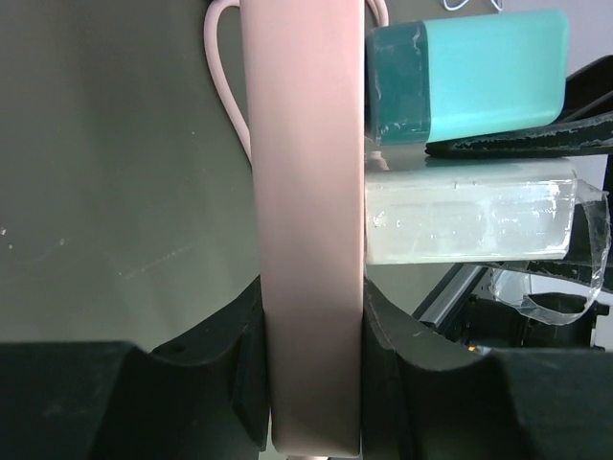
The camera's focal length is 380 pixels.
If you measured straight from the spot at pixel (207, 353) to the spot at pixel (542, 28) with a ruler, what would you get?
Roughly 10 centimeters.
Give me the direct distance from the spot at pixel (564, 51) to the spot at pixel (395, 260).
Roughly 6 centimeters.
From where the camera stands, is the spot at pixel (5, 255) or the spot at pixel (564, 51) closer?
The spot at pixel (564, 51).
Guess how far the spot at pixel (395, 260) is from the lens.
Roughly 11 centimeters.
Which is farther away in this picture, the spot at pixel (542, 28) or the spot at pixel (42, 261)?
The spot at pixel (42, 261).
